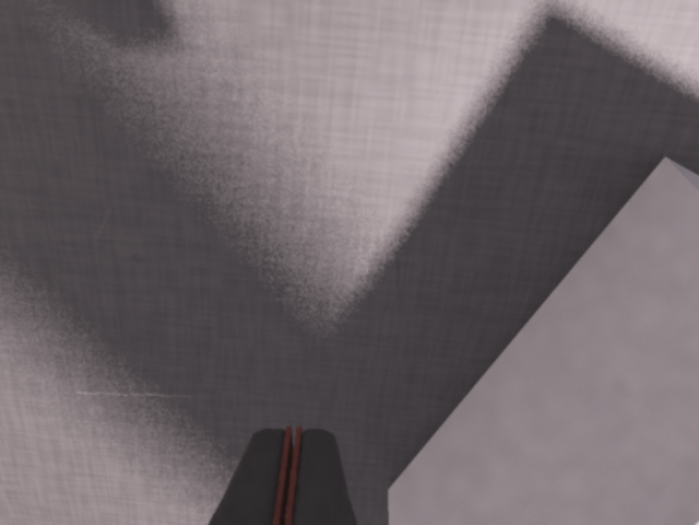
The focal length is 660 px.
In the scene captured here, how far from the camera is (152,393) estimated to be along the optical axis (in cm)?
19.4

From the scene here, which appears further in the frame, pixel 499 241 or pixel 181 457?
pixel 181 457

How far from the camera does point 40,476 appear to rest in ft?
0.705

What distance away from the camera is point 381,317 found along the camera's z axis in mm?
177

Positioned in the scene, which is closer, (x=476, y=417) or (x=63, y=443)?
(x=476, y=417)

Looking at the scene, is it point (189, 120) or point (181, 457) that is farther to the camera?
point (181, 457)

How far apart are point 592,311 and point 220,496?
13.5cm

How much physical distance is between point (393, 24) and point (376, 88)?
0.045 ft

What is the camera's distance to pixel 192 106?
14.8cm

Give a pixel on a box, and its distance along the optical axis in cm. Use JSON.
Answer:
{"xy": [639, 382], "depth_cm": 12.6}

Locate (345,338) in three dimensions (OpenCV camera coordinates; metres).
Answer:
(-0.001, 0.021, 0.181)

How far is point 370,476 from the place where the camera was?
0.209 metres

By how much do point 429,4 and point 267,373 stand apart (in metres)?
0.108

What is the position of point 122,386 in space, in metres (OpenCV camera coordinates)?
(-0.067, 0.037, 0.193)

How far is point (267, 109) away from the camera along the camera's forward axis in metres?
0.148

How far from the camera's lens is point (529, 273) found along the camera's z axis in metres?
0.168

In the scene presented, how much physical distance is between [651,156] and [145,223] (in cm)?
12.2

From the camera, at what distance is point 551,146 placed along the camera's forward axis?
150 millimetres
